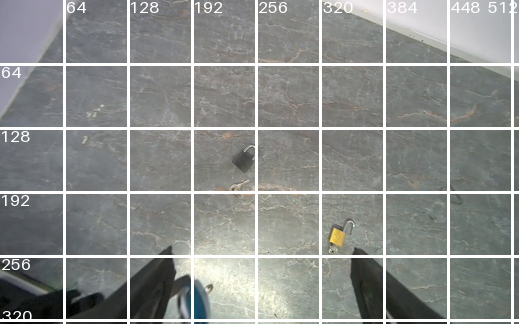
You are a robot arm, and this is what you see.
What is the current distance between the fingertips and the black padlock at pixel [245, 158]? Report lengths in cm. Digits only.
25.4
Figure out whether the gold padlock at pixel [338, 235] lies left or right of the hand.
right
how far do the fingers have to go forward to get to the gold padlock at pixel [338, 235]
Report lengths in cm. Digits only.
17.0
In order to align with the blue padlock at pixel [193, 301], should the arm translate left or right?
left
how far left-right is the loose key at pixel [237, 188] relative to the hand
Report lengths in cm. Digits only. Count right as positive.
-4.4
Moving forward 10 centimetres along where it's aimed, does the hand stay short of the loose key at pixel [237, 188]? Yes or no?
Yes
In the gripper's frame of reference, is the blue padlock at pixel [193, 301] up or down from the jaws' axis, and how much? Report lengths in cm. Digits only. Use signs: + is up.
-3.2
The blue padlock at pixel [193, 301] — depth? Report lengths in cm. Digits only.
10.7
